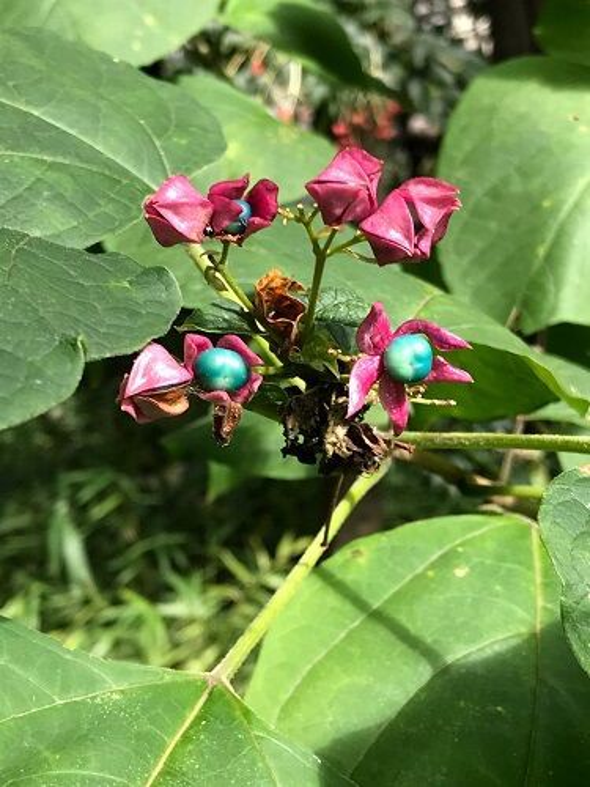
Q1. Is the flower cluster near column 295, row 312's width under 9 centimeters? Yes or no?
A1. yes

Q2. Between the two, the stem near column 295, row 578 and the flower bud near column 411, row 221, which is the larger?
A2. the stem

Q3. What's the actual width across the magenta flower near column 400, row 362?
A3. 1.7 centimeters

